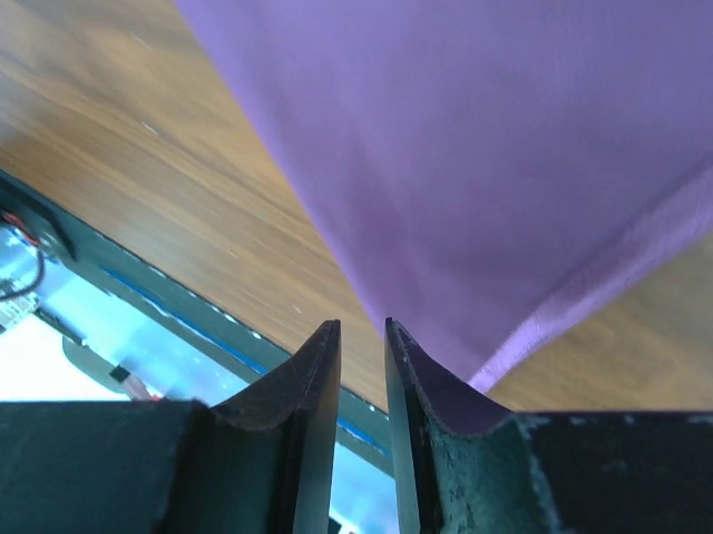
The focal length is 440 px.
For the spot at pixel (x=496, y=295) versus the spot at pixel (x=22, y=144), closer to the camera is the spot at pixel (x=496, y=295).
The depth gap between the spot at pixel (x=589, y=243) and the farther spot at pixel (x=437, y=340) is 8 centimetres.
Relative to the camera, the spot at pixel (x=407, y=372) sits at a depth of 10 centimetres.
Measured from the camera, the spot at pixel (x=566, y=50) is 9 centimetres away.
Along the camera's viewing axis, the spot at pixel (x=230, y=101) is 16 centimetres out.
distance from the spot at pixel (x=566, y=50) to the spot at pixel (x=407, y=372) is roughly 8 centimetres
